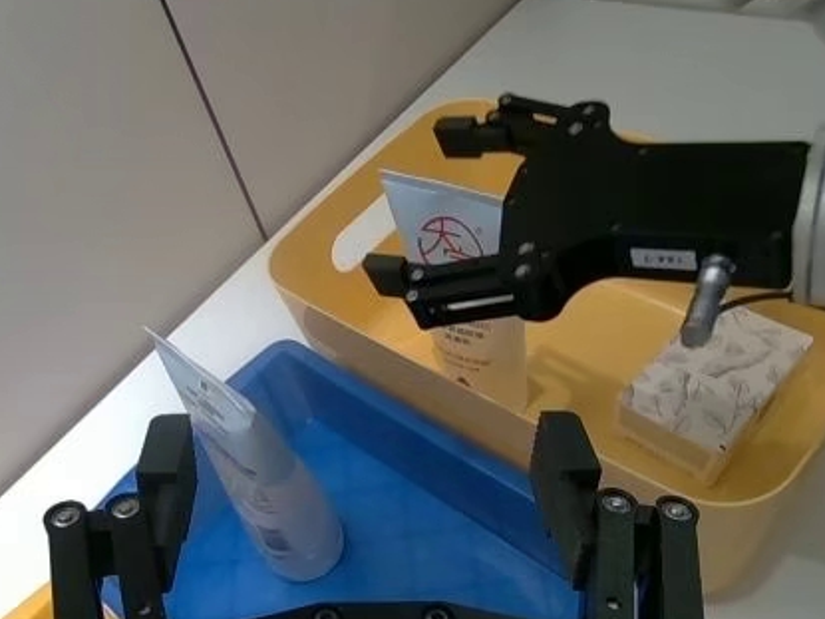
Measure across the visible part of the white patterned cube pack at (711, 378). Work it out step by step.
Real span: about 10.0 cm
Opposite edges: (654, 452), (760, 317)
Span in the image = sqrt((760 - 654)^2 + (452 - 317)^2) = 172 px
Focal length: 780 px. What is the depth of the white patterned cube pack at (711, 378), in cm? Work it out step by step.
Depth = focal length * real span / span in the image = 780 * 10.0 / 172 = 45.3 cm
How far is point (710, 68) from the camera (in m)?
0.734
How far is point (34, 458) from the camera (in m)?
0.554
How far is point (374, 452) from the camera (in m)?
0.485
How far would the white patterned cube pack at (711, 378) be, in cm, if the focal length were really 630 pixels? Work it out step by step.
Depth = focal length * real span / span in the image = 630 * 10.0 / 172 = 36.6 cm
